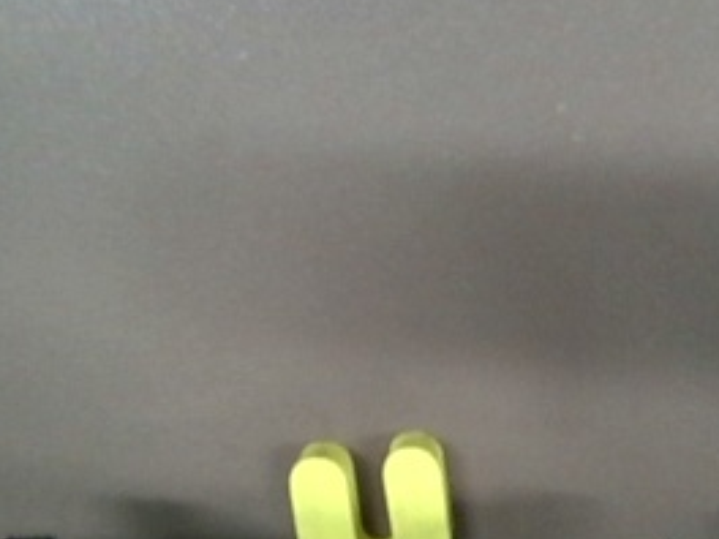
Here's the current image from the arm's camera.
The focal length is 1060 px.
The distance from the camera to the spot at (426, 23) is 6.1 inches.
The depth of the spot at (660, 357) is 6.3 inches.
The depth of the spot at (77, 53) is 6.4 inches.
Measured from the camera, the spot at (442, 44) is 6.1 inches away.
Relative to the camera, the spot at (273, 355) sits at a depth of 6.6 inches.
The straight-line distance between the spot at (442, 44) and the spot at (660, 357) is 2.3 inches.
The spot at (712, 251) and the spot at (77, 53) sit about 4.0 inches from each other.
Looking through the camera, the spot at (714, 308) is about 6.2 inches away.
